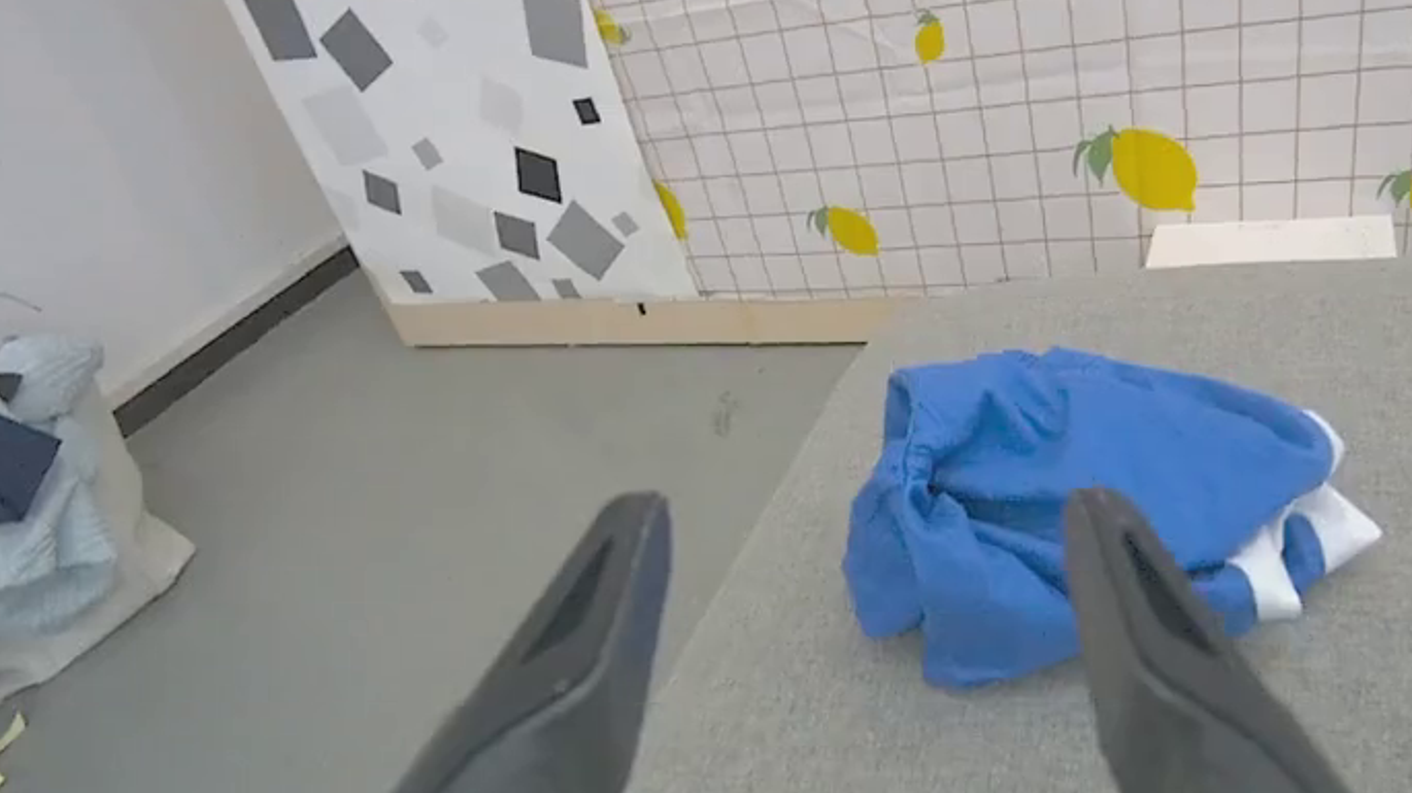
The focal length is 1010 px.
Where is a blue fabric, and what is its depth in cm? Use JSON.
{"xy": [1017, 429], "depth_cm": 32.8}
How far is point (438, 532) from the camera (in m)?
1.150
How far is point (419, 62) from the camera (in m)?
1.193
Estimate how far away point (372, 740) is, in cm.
91.3
